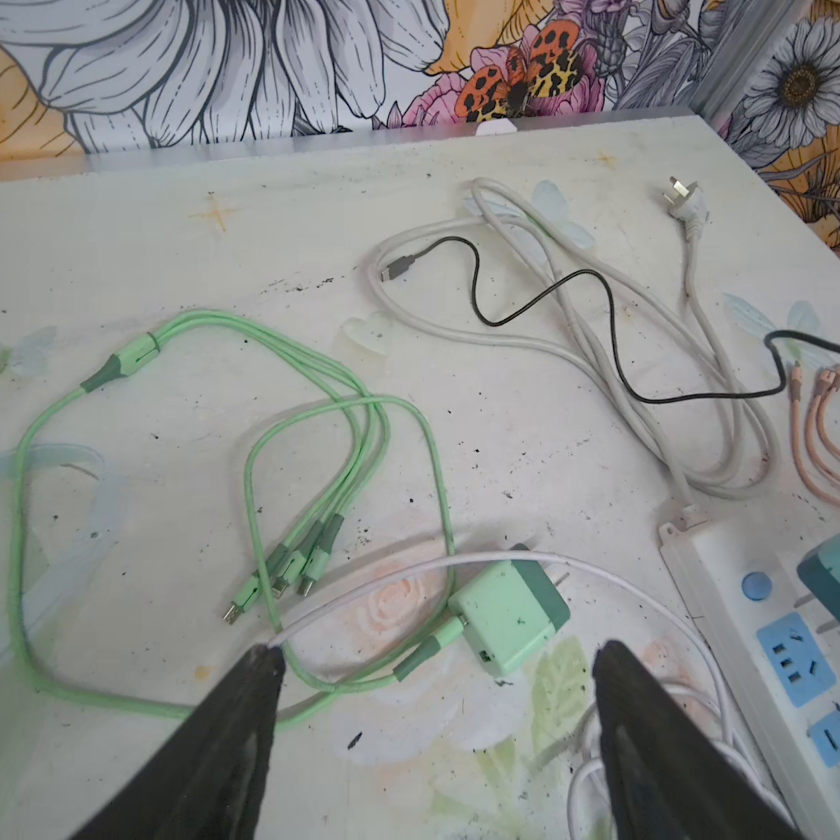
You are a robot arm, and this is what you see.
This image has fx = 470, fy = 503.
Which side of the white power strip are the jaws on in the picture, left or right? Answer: Left.
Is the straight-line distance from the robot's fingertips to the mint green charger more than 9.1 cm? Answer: Yes.
